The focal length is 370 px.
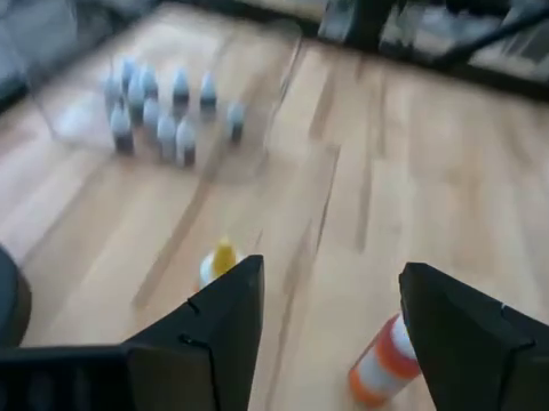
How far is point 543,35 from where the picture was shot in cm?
62.5

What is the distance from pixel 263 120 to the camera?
453mm

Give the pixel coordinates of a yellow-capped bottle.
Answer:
(217,263)

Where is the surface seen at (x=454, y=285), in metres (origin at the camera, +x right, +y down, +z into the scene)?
(0.042, 0.019, 0.082)

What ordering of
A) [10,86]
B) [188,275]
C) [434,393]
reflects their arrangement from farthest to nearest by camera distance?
[10,86] > [188,275] > [434,393]

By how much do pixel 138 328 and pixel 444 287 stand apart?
248mm

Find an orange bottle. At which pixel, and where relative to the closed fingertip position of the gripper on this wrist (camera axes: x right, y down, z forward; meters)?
(386, 360), offset (0.050, 0.076, 0.114)

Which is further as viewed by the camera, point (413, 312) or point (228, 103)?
point (228, 103)

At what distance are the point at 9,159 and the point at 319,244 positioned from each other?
11.89 inches

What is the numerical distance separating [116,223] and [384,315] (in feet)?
0.801

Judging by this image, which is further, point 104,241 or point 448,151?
point 448,151

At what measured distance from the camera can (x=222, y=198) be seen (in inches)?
14.40

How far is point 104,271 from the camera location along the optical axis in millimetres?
302

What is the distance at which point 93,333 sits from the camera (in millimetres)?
269

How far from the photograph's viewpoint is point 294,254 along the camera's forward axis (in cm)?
33.3

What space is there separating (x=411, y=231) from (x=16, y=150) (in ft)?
1.294

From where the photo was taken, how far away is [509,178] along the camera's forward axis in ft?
1.440

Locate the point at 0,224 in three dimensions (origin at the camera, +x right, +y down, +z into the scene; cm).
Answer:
(-22.4, 1.6, 31.9)

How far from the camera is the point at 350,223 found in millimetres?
364
